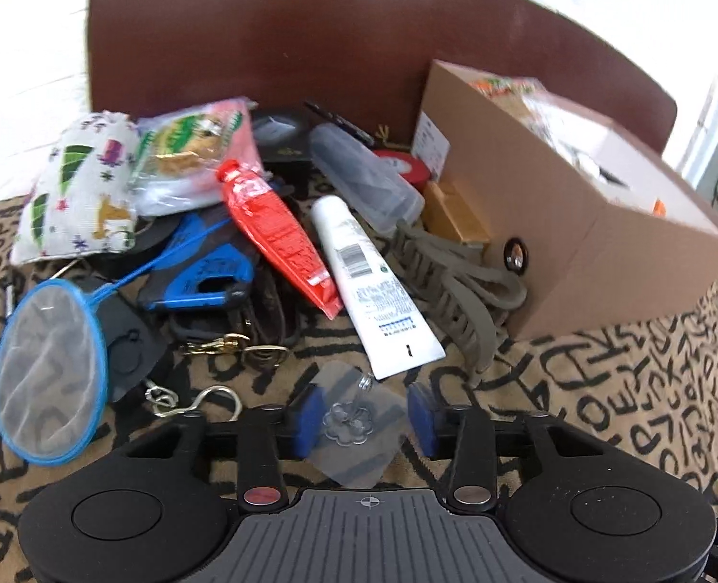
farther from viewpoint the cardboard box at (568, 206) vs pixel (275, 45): Pixel (275, 45)
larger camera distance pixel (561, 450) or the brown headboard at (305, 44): The brown headboard at (305, 44)
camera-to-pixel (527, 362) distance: 21 cm
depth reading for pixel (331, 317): 19 cm
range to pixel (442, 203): 27 cm
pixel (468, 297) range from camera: 19 cm
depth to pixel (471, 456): 7 cm
